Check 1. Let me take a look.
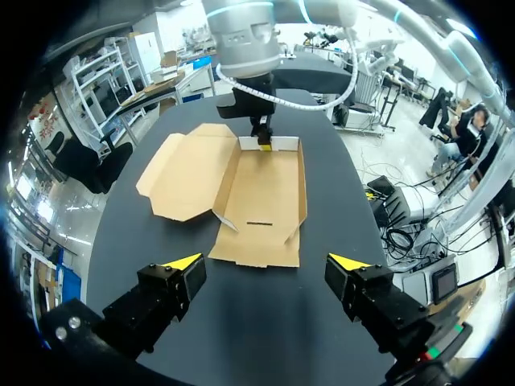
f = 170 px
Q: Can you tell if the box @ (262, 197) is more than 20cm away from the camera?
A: Yes
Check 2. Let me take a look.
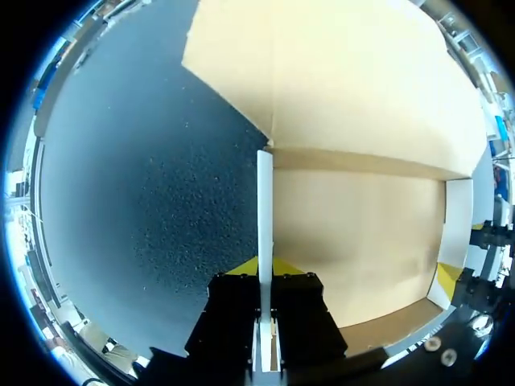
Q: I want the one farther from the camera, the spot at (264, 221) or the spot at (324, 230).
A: The spot at (324, 230)
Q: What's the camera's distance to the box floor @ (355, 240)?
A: 10.5cm
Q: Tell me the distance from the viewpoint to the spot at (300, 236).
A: 10.6cm
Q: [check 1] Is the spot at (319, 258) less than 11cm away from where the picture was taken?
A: No
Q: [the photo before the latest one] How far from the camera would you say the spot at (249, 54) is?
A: 16.6cm
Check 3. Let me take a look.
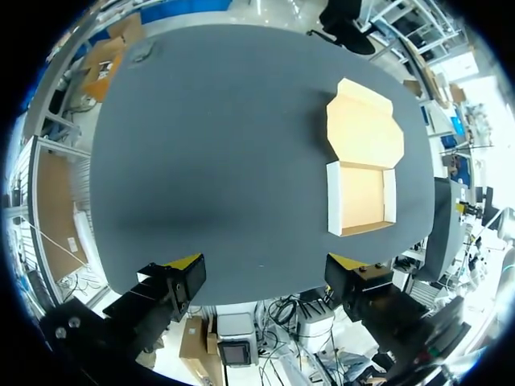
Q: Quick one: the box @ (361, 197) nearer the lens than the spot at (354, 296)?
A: No
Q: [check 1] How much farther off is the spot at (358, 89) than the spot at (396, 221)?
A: 50.3cm
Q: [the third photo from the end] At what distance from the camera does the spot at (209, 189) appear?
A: 28.5cm
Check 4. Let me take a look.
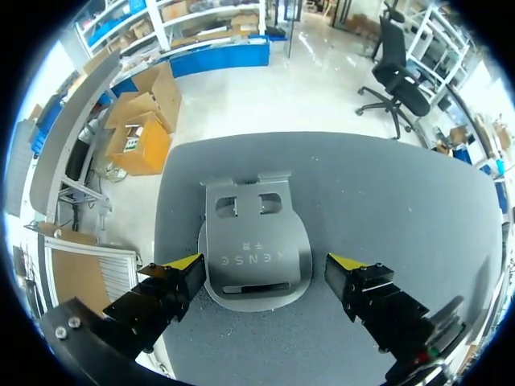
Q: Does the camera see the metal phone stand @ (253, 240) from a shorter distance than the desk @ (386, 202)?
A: Yes
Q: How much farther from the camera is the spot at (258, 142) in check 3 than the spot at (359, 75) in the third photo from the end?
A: 19.9cm
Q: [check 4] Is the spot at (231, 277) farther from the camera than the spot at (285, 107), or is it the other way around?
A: The spot at (285, 107)
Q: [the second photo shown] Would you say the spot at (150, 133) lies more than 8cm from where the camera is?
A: Yes
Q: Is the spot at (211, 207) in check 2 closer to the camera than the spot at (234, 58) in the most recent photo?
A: Yes
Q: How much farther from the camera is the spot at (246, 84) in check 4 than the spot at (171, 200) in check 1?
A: 99.2cm
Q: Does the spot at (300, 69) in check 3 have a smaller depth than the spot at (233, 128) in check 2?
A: No
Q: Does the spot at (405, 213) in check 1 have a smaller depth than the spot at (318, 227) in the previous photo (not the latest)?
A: No
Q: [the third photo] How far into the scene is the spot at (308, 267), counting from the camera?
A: 32.9cm
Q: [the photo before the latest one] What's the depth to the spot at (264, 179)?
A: 30.3cm
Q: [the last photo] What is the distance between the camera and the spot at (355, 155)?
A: 15.7cm
